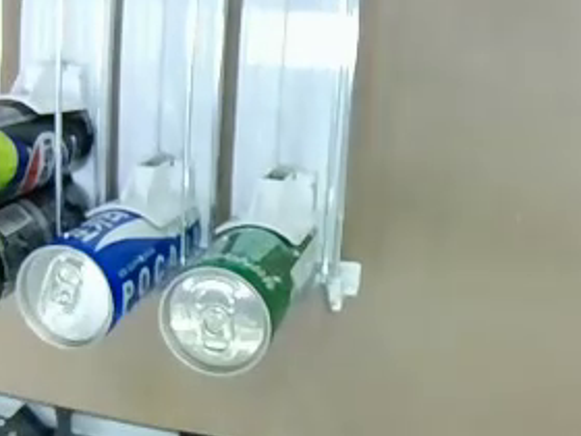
[request] what depth is the spot at pixel column 266, row 196 at
Tell me briefly.
[reply] 41.9 centimetres from the camera.
[request] Estimate the true distance between the spot at pixel column 179, row 187 and the spot at pixel column 266, row 196. Tell me briefly.
[reply] Just about 6.3 centimetres.
[request] Depth reading at the spot at pixel column 179, row 187? Tell me briefly.
[reply] About 45.3 centimetres.
[request] Tell me the distance from the viewpoint to the spot at pixel column 295, row 393. Tell me briefly.
[reply] Its depth is about 49.3 centimetres.
[request] Nearer to camera: the spot at pixel column 77, row 270, or the spot at pixel column 9, row 324? Tell me briefly.
[reply] Should be the spot at pixel column 77, row 270.
[request] Estimate how far from the lens the spot at pixel column 115, row 221 is. Tell me briefly.
[reply] About 38.4 centimetres.
